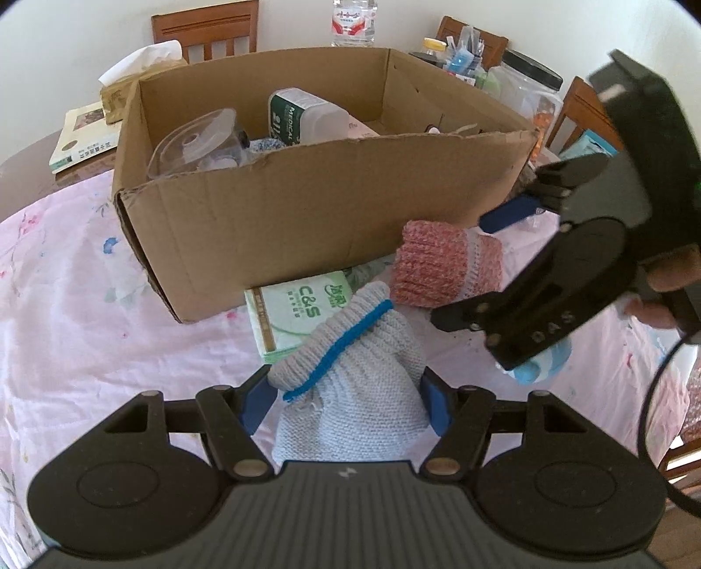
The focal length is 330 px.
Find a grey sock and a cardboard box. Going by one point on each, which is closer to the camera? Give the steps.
Grey sock: at (350, 394), depth ≈ 12.1 cm
Cardboard box: at (306, 210), depth ≈ 16.3 cm
Comparison: 12.1 < 16.3
Closer to the camera: grey sock
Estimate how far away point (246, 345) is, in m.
0.19
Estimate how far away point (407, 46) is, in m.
1.18
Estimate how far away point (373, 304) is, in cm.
14.4
